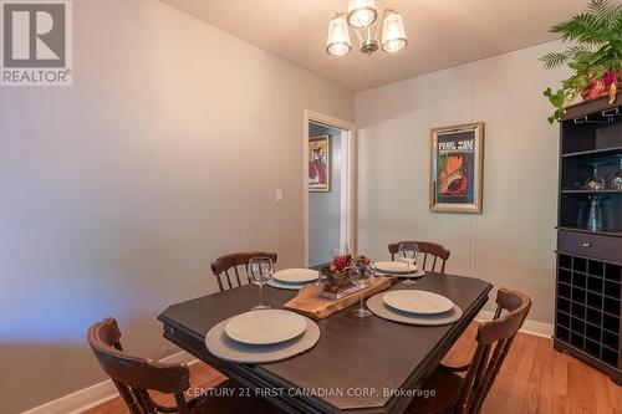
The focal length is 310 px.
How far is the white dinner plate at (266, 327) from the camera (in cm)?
103.8
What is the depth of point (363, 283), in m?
1.323
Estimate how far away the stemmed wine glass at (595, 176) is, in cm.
224.8
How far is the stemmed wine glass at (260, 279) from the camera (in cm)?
130.1
